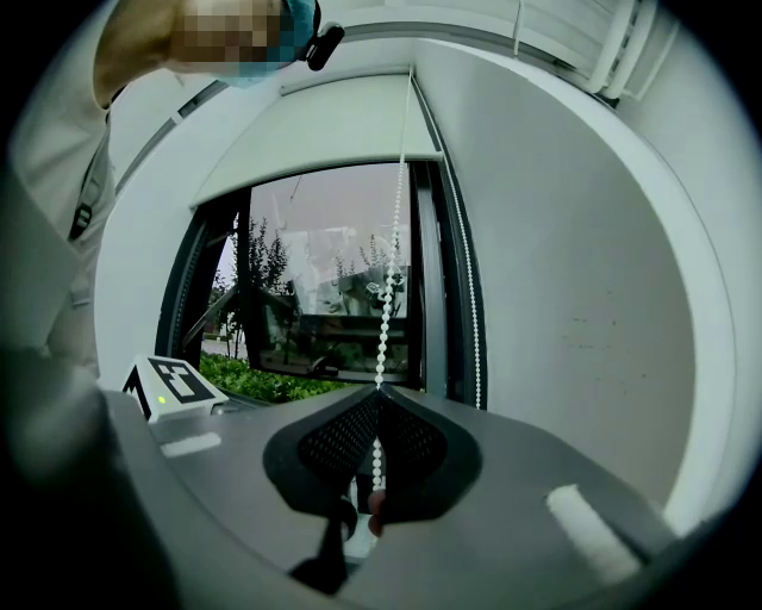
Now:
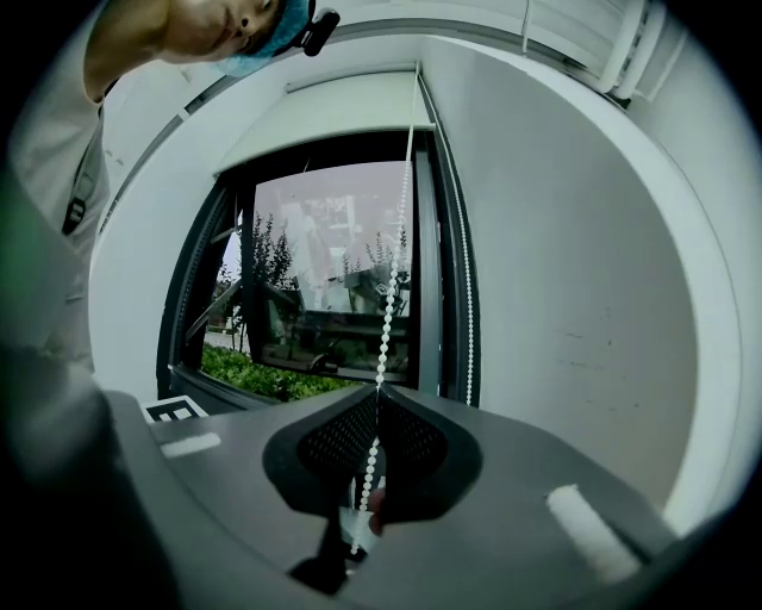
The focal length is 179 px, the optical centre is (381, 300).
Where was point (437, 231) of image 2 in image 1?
[437, 230]
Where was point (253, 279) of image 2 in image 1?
[248, 284]
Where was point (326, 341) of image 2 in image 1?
[323, 344]
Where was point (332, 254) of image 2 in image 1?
[326, 258]
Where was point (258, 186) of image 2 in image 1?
[254, 189]
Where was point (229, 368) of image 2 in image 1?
[226, 375]
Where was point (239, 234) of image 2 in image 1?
[234, 238]
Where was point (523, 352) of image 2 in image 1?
[530, 342]
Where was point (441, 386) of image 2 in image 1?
[447, 383]
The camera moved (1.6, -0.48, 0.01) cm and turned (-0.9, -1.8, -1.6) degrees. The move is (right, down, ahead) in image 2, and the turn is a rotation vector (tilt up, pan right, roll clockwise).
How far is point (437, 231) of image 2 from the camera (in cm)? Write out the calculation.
Match in image 1: (437, 230)
Lens distortion: small
Without the rotation = (437, 230) rotated by (0.9, 1.8, 1.6) degrees = (446, 228)
Shift in x = 446 - 437 = 9 px, too small to triangulate
Depth by eye ~ 32.0 cm
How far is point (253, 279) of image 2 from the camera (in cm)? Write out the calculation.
Match in image 1: (248, 284)
Lens distortion: too large to triangulate
Depth by eye ~ 61.0 cm
